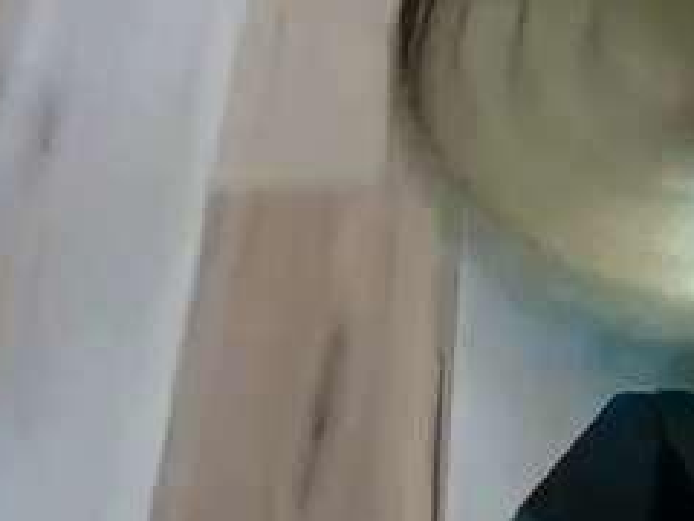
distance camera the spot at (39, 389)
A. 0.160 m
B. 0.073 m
A. 0.160 m
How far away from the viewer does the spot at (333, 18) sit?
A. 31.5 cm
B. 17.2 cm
B. 17.2 cm
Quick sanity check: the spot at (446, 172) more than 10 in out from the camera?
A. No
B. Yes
A. No
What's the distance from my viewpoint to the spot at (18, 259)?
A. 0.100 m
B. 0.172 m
B. 0.172 m
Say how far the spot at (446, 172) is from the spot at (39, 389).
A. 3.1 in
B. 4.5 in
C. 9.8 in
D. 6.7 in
A. 3.1 in
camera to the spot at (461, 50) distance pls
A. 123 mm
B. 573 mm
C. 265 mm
A. 123 mm
